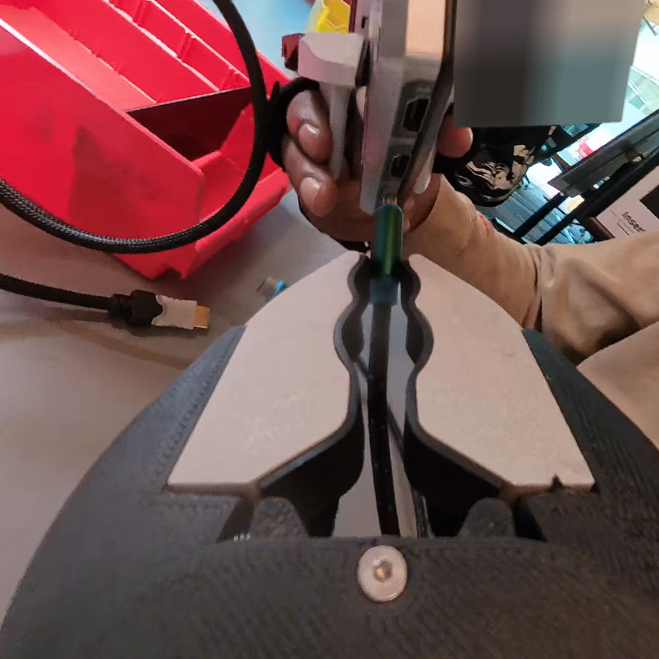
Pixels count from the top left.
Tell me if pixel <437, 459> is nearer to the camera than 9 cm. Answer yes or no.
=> yes
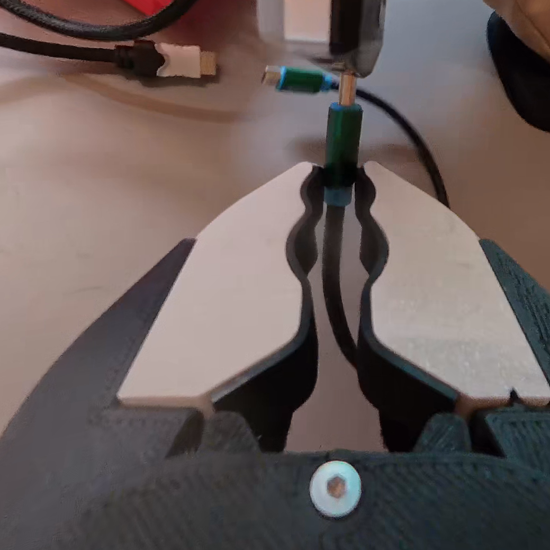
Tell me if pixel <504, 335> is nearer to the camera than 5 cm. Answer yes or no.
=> no
